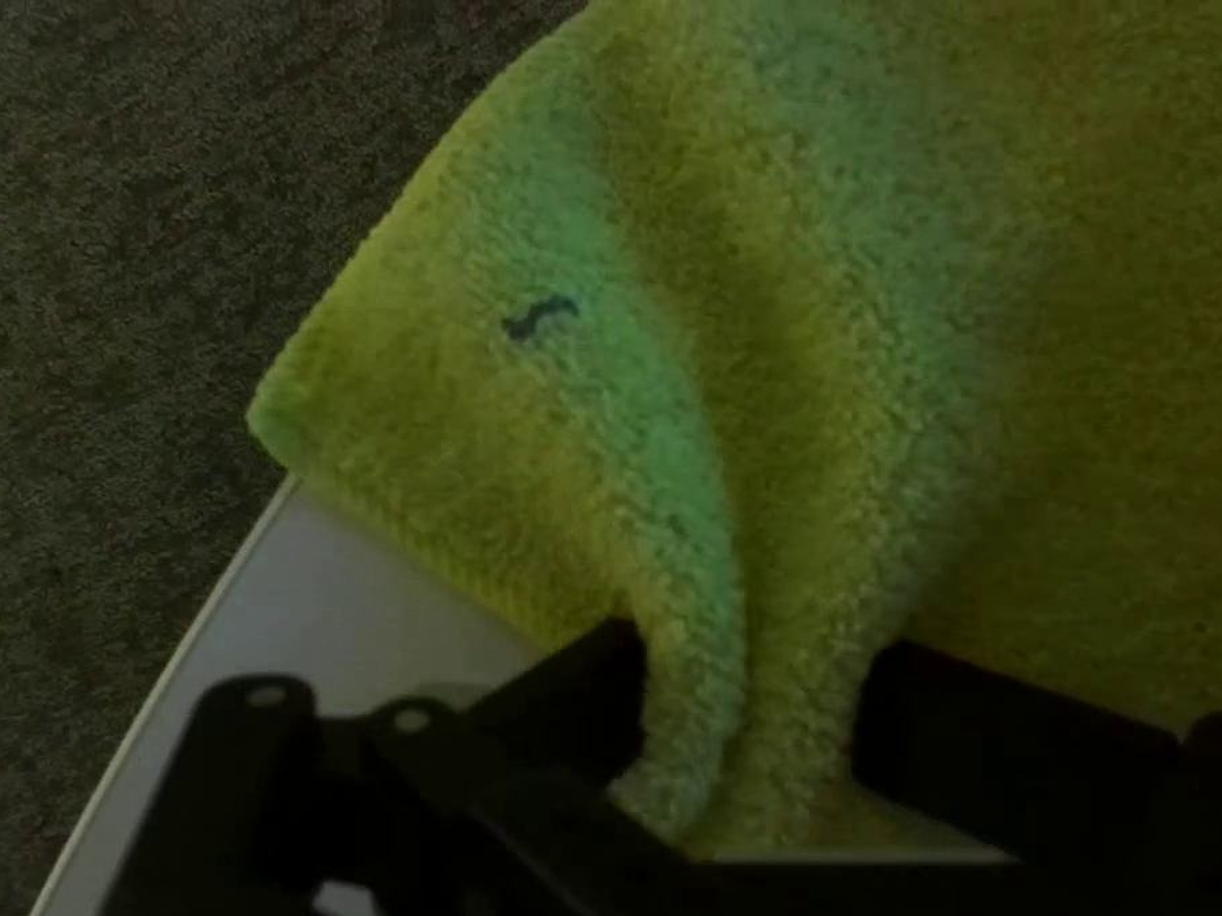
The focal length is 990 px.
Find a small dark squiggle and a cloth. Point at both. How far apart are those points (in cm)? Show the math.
Small dark squiggle: pixel (523, 326), depth ≈ 15.2 cm
Cloth: pixel (841, 342), depth ≈ 14.9 cm
Offset in the image plane ≈ 4.8 cm
Depth offset = 15.2 - 14.9 = 0.3 cm
Distance = √(offset in the image plane² + depth offset²) = √(4.8² + 0.3²) = 4.8 cm
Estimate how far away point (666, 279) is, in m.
0.158
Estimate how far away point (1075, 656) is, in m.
0.152
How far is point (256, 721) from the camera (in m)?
0.116
